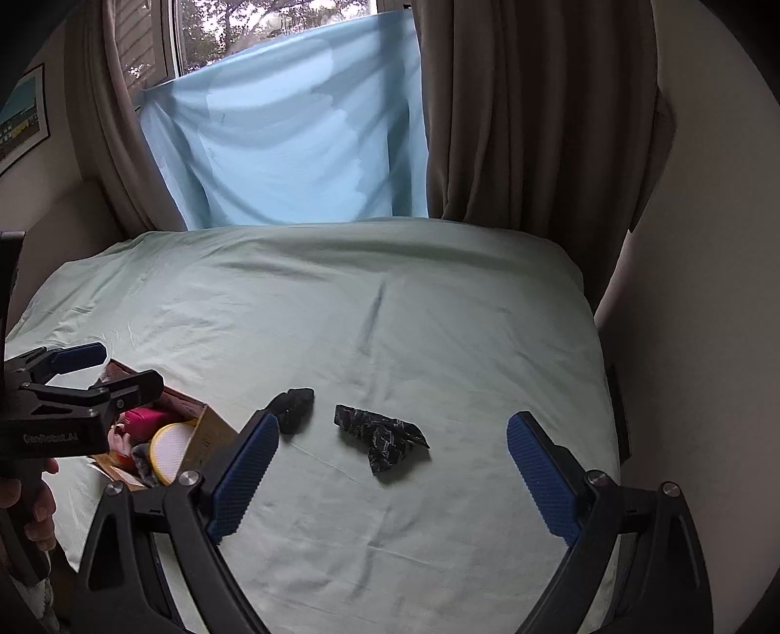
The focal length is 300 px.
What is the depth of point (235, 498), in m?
0.074
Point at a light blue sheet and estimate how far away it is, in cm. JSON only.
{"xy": [293, 137], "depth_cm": 78.7}
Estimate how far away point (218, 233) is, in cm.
82.1
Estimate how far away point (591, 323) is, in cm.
47.0
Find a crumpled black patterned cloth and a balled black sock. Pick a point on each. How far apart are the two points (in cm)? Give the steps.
Crumpled black patterned cloth: at (380, 435), depth ≈ 35.1 cm
Balled black sock: at (294, 410), depth ≈ 39.4 cm
Difference in the image plane ≈ 12.3 cm
Depth difference = 39.4 − 35.1 = 4.3 cm
Distance = √(difference in the image plane² + depth difference²) = √(12.3² + 4.3²) = 13.0 cm
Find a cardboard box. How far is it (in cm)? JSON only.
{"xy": [215, 434], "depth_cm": 32.7}
